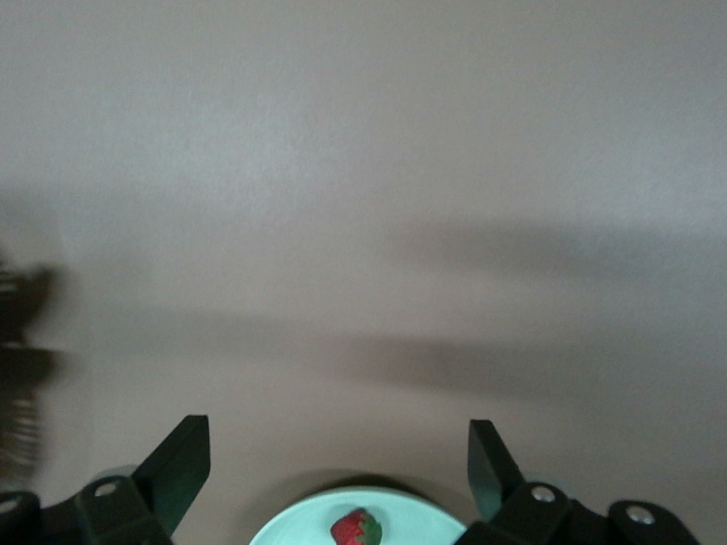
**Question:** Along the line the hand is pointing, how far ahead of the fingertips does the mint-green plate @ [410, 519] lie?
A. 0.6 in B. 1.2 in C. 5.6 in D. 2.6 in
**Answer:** C

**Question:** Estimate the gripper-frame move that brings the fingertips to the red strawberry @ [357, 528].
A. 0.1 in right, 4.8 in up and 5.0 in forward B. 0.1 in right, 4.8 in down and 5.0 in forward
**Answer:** B

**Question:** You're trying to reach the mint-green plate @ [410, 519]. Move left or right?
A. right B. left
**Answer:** A

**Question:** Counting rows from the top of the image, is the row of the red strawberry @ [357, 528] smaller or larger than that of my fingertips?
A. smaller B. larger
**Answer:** B

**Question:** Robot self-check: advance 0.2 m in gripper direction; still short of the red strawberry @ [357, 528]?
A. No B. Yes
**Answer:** A

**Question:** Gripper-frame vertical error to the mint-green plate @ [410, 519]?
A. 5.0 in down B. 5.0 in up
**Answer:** A

